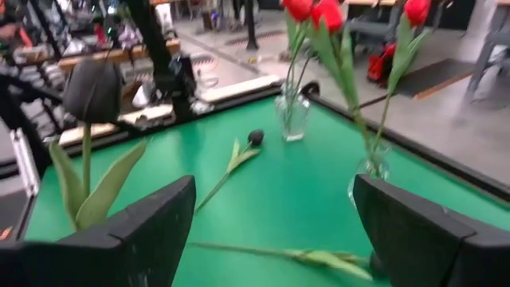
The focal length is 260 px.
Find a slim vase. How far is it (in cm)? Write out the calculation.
Location: (291, 103)
Endpoints: (287, 83), (301, 139)
Span in the image = √((301 - 287)² + (139 - 83)²) = 58 px
Actual span ≈ 14.3 cm
Depth = focal length · actual span / span in the image = 260 · 14.3 / 58 = 64.1 cm
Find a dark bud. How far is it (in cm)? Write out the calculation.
Location: (92, 90)
Endpoints: (89, 123), (94, 61)
Span in the image = √((94 - 89)² + (123 - 61)²) = 62 px
Actual span ≈ 4.2 cm
Depth = focal length · actual span / span in the image = 260 · 4.2 / 62 = 17.6 cm
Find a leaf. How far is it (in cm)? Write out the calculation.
Location: (72, 186)
Endpoints: (56, 142), (78, 209)
Span in the image = √((78 - 56)² + (209 - 142)²) = 71 px
Actual span ≈ 5.3 cm
Depth = focal length · actual span / span in the image = 260 · 5.3 / 71 = 19.4 cm
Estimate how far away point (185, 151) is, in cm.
66.1
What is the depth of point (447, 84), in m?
2.902
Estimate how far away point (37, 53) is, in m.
1.833
